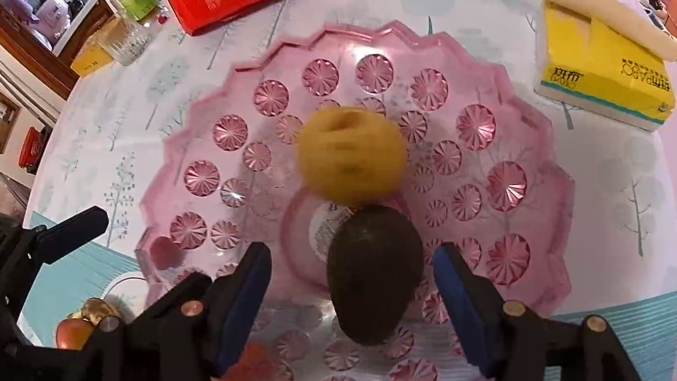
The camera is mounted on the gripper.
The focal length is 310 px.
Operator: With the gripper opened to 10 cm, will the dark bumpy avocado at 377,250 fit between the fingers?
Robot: Yes.
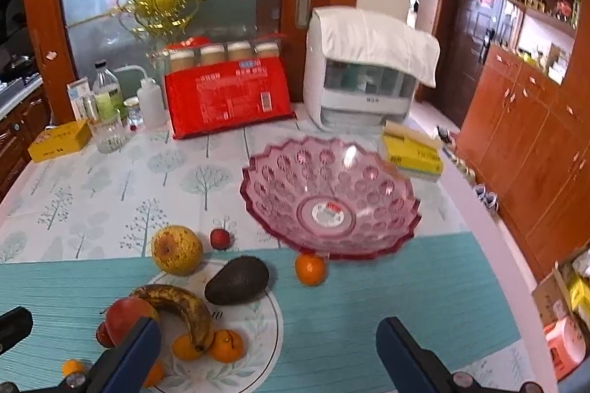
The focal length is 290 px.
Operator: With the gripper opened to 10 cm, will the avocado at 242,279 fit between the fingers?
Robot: Yes.
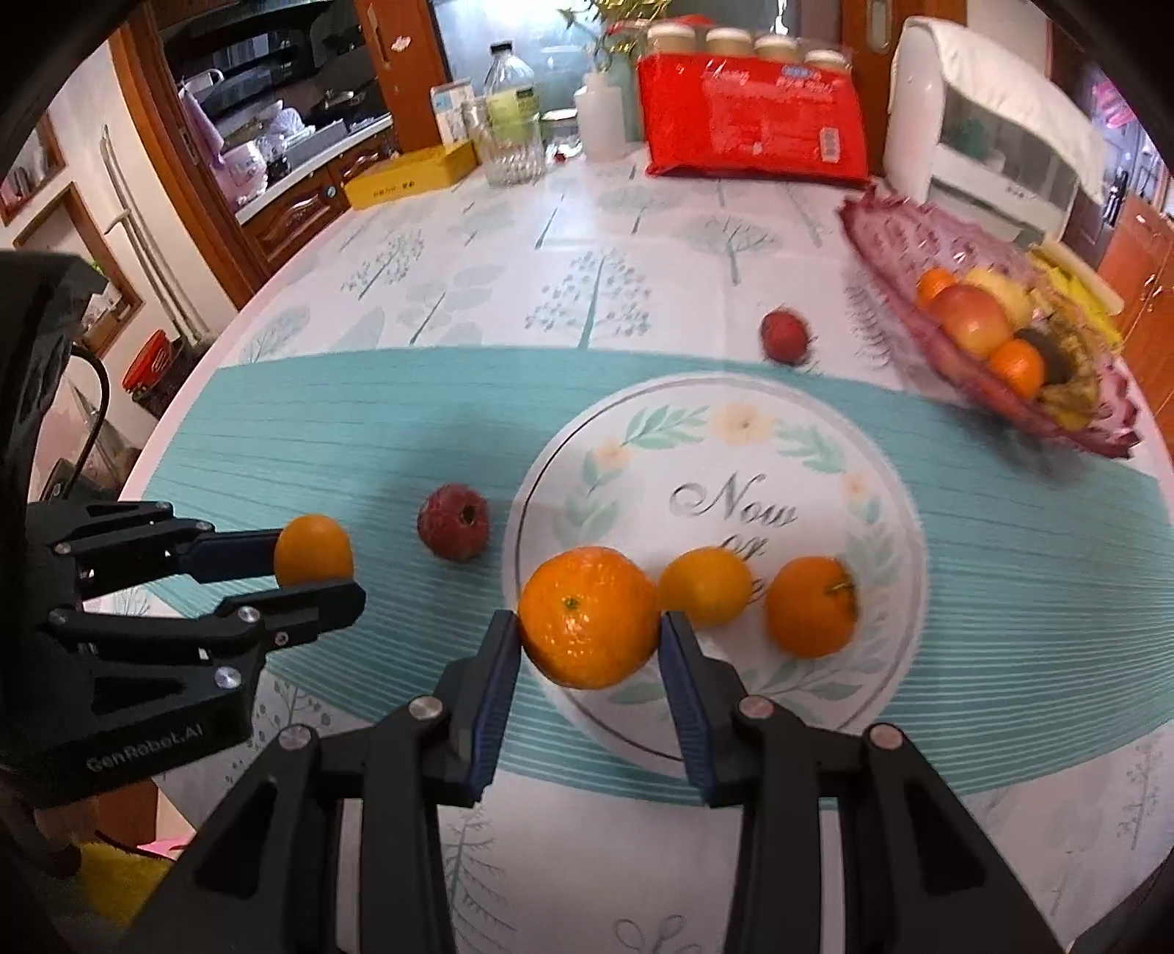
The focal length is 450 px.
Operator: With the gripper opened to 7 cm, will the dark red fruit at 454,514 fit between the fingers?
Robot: Yes.
